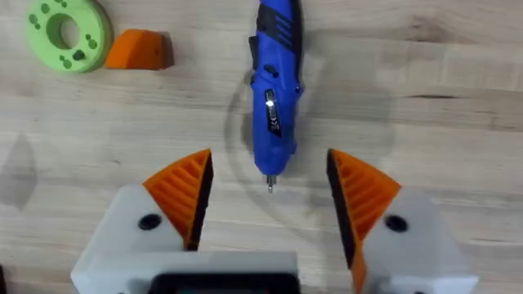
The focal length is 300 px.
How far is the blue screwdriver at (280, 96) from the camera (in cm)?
32.0
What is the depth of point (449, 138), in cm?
34.6
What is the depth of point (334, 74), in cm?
33.9
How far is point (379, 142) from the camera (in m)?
0.35
